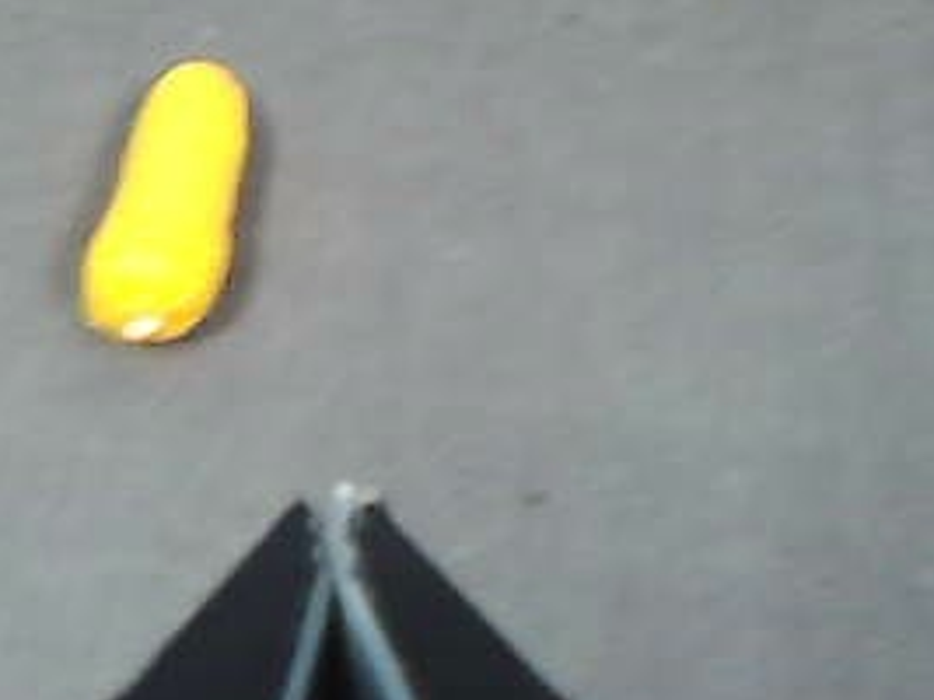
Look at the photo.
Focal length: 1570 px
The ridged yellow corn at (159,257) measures 4 centimetres across.
